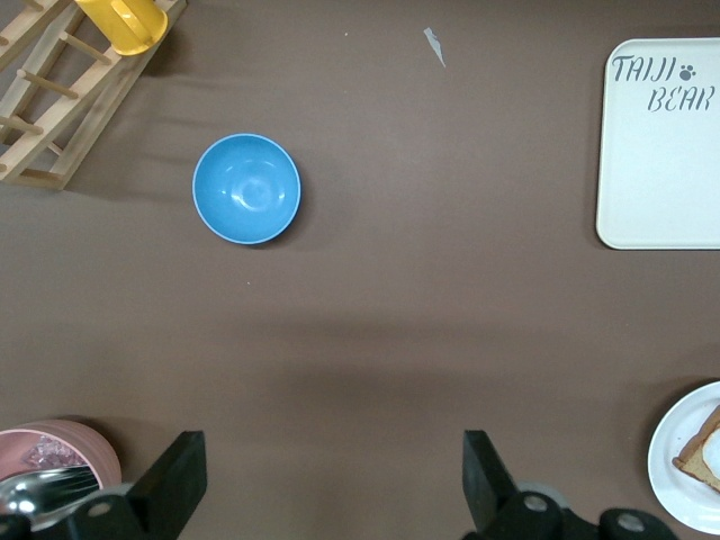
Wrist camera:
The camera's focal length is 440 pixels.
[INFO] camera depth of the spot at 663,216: 57.6 cm
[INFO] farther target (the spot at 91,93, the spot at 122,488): the spot at 122,488
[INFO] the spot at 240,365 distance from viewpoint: 61.6 cm
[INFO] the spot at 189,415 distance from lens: 62.7 cm
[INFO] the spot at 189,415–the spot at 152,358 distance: 9.8 cm
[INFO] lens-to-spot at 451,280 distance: 59.4 cm
